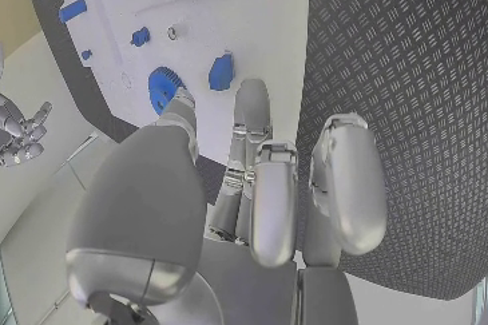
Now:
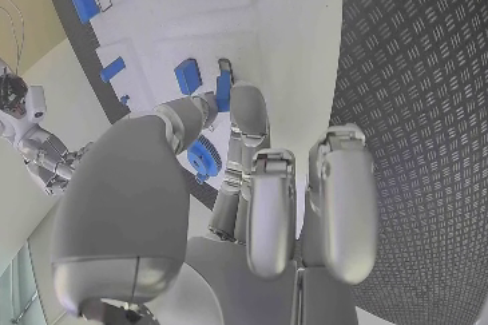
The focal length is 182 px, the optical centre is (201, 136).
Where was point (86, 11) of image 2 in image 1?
out of view
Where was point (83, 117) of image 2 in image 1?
[55, 113]
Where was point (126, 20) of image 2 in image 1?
out of view
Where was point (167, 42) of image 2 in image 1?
out of view
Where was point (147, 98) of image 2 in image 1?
[109, 44]
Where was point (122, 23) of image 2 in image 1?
out of view
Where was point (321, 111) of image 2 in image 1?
out of view
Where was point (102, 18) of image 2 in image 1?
out of view
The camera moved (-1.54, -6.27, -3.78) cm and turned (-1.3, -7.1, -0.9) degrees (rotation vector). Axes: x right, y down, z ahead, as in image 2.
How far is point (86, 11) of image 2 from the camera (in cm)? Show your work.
Match in image 1: out of view, so can't triangulate
Depth by eye ≈ 21.5 cm
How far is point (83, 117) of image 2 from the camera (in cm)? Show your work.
Match in image 1: (55, 113)
Lens distortion: too large to triangulate
Depth by eye ≈ 141.8 cm
